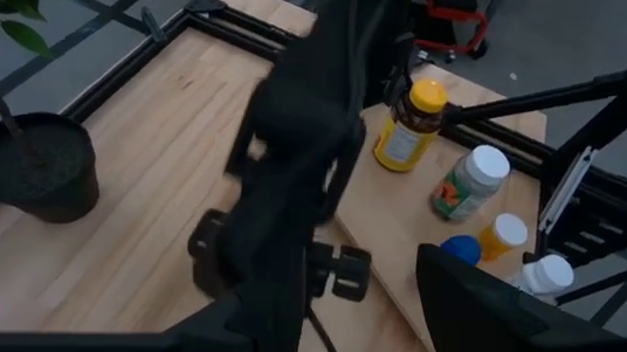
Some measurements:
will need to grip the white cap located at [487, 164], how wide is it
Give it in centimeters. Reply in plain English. The estimated width of the white cap located at [487, 164] is 4.9 centimeters.
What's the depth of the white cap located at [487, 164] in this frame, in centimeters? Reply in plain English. The camera sees the white cap located at [487, 164] at a depth of 46.0 centimeters.
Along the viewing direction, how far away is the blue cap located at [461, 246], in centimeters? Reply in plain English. Measured from the camera, the blue cap located at [461, 246] is 41.6 centimeters away.
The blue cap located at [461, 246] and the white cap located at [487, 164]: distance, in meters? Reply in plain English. As the crow flies, the blue cap located at [461, 246] to the white cap located at [487, 164] is 0.114 meters.
